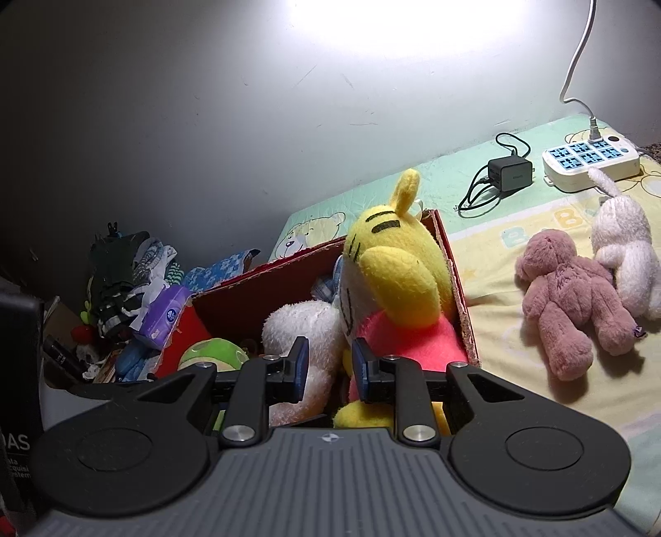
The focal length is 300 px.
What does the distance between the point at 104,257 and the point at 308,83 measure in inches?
27.58

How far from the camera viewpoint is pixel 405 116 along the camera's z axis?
569 millimetres

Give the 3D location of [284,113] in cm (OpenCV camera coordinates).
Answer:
(-10.3, -33.1, 59.6)

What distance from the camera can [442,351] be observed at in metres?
0.139

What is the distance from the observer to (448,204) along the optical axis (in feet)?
1.555

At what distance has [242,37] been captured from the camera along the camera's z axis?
485 millimetres

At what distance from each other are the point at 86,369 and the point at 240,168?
83.7cm

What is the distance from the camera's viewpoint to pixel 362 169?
2.176 feet

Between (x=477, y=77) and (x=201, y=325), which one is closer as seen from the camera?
(x=201, y=325)

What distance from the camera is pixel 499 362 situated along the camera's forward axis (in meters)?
0.250

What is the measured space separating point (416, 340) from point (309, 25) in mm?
605

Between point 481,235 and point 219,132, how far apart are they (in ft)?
1.948

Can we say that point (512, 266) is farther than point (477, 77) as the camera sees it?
No

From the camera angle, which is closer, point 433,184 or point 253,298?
point 253,298

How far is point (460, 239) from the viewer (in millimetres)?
401

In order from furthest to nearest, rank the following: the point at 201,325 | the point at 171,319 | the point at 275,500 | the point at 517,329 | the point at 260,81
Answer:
the point at 171,319
the point at 260,81
the point at 201,325
the point at 517,329
the point at 275,500

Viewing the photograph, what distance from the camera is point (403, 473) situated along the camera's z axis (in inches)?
1.78

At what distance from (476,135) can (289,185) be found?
1.463 feet

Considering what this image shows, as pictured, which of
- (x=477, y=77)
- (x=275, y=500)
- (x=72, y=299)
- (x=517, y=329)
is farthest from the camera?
(x=72, y=299)

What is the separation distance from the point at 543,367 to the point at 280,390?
24.8cm

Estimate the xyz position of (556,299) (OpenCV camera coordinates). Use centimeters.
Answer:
(20.3, 2.8, 22.5)

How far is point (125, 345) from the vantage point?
2.190ft

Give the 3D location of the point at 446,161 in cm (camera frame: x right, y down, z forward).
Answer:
(23.7, -22.2, 58.5)
